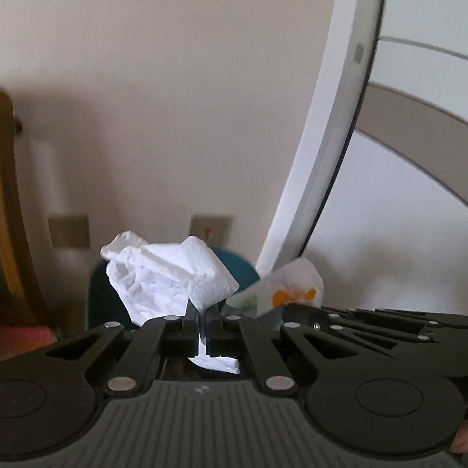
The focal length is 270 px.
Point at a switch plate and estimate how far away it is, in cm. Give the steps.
Location: (211, 228)
Endpoints: (189, 230), (229, 232)
Span in pixels = √((229 - 189)² + (232 - 230)²) = 40 px
Actual span ≈ 8.4 cm
Depth = focal length · actual span / span in pixels = 270 · 8.4 / 40 = 56.7 cm
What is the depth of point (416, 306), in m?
0.28
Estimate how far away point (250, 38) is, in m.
0.33
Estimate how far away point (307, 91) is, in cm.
40.6
